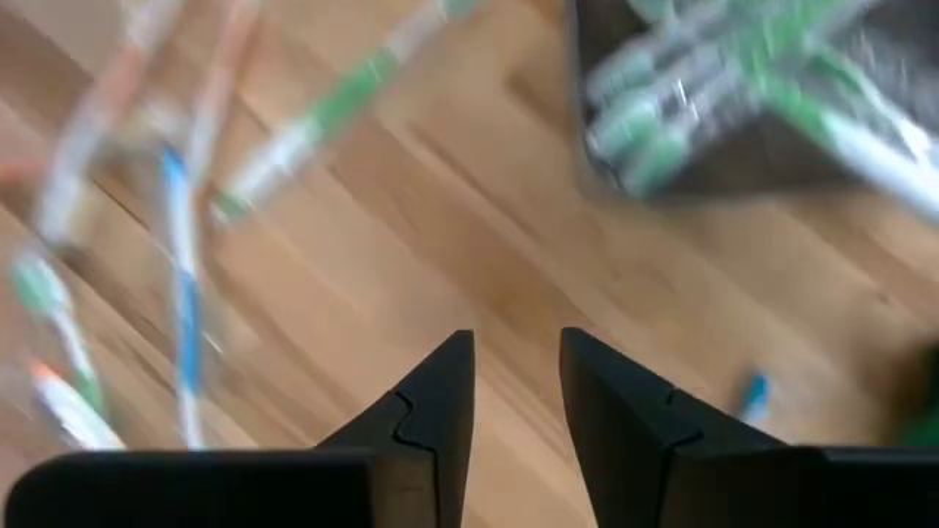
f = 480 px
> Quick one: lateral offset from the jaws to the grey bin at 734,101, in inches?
right: 3.5 inches
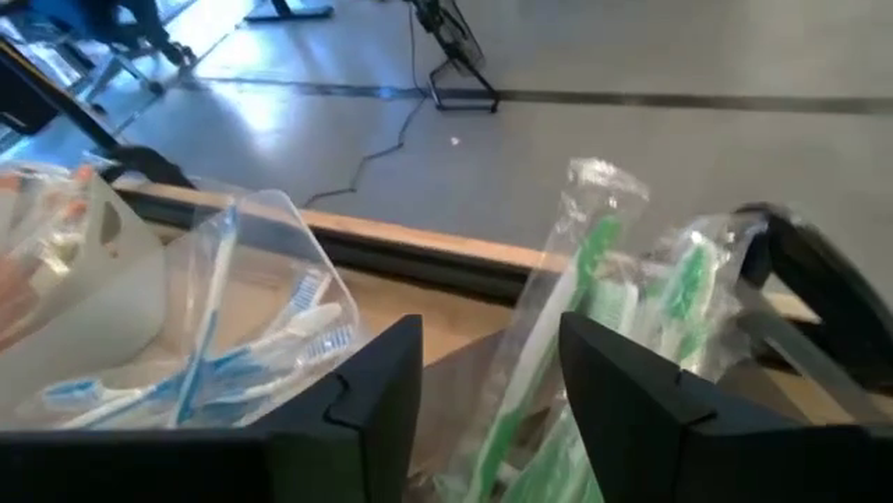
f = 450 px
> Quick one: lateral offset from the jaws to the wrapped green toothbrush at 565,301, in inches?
right: 1.1 inches
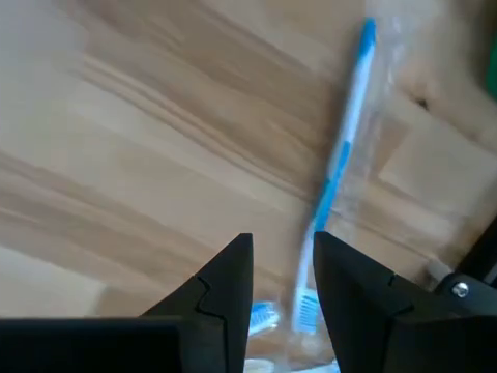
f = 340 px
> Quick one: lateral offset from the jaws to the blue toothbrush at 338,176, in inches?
right: 1.4 inches
